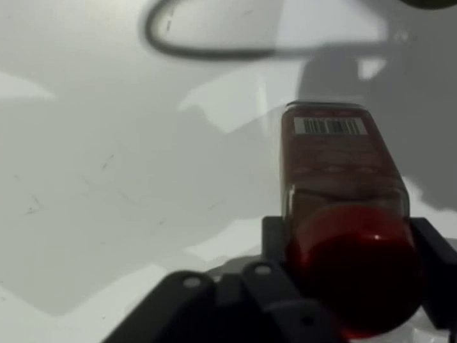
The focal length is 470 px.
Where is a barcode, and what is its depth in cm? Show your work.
Pixel: (308, 125)
Edges: (294, 125), (364, 126)
Span in pixels = √((364 - 294)² + (126 - 125)²) = 70 px
Actual span ≈ 2.9 cm
Depth = focal length × actual span / span in pixels = 470 × 2.9 / 70 = 19.5 cm
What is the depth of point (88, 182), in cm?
25.5
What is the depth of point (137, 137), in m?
0.240
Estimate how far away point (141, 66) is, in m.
0.221
